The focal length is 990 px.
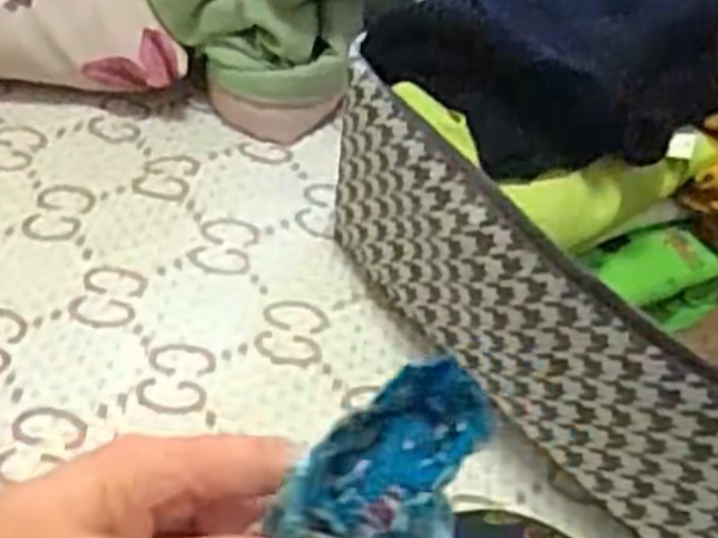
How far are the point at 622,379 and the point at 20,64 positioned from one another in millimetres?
536

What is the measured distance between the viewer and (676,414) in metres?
0.450

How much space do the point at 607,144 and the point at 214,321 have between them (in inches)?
10.76

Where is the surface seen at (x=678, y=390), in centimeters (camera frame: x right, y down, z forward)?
(13.8, 5.1, 44.1)

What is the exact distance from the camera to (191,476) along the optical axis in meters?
0.314

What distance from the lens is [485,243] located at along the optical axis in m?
0.510

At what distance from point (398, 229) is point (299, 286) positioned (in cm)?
10.5

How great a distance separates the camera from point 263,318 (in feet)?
2.135

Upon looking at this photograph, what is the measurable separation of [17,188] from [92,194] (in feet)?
0.182

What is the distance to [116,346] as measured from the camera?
62.5cm

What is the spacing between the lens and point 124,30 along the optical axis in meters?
0.748

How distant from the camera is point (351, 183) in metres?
0.648

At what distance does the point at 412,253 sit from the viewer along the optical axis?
59.3cm

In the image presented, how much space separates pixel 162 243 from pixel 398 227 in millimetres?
187

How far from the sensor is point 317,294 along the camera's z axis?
26.36 inches

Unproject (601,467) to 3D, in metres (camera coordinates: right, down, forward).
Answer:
(0.125, 0.101, 0.528)

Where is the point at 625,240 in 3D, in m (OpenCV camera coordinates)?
(0.167, -0.020, 0.624)

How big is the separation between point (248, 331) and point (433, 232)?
151mm
